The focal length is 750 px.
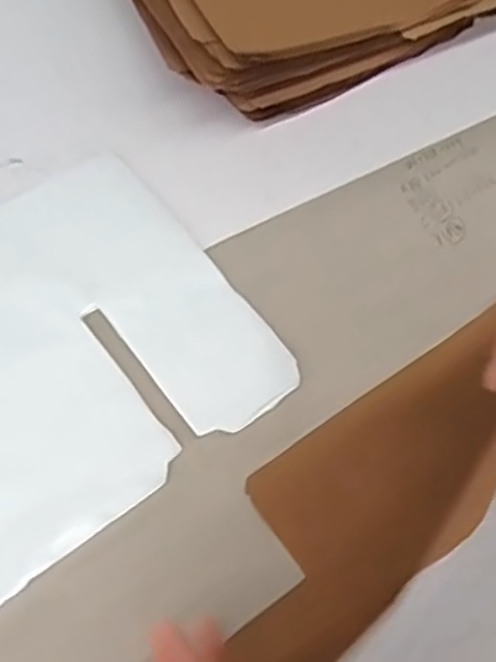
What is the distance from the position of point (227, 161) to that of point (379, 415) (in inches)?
7.65

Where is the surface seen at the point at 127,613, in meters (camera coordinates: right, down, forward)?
(-0.051, 0.121, 0.319)

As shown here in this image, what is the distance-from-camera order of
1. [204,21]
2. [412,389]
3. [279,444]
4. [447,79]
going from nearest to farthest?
1. [412,389]
2. [279,444]
3. [204,21]
4. [447,79]

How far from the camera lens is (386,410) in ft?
1.052

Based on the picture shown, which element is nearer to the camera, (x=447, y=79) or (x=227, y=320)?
(x=227, y=320)

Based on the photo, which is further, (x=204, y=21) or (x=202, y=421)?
(x=204, y=21)

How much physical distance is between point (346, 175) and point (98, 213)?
14.0 centimetres

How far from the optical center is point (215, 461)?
349 mm

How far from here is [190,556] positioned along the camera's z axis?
0.330 meters

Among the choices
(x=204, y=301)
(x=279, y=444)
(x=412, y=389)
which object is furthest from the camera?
(x=204, y=301)

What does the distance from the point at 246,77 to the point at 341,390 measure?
18.6 cm

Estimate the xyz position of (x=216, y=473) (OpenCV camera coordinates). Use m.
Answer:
(-0.014, 0.067, 0.347)

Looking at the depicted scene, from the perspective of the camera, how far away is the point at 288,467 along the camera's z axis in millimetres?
333

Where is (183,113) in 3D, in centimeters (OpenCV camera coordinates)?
(-3.6, -12.7, 46.0)

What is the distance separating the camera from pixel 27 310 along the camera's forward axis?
394 millimetres

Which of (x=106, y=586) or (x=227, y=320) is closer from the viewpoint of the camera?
(x=106, y=586)

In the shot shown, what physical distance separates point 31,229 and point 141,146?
0.079m

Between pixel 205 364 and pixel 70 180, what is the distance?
0.139 m

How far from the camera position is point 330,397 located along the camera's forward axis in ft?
1.154

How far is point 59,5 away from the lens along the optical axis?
1.660 feet

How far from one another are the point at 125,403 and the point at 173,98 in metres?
0.198

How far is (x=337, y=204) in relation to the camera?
1.394 ft

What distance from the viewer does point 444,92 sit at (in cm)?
47.2
